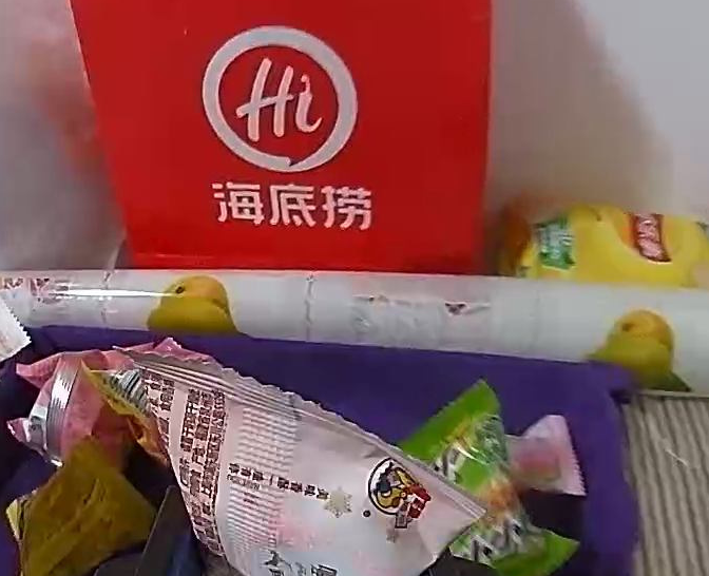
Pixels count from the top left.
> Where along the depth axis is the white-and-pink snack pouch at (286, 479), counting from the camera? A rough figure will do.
9 cm
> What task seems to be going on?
Possibly picking or sorting wrapped snacks
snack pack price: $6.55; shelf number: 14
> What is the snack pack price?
The snack pack price is $6.55.
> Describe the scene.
A purple container holds several wrapped snacks in pink, green and gold packaging. Behind it lies a long white roll or tube with yellow-green bird pictures. A red bag or box with a white logo and a yellow package sit at the back.
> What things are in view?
There are wrapped snacks in a purple container, a long white roll or tube, a red bag or box, a yellow package and a ridged grey-beige surface.
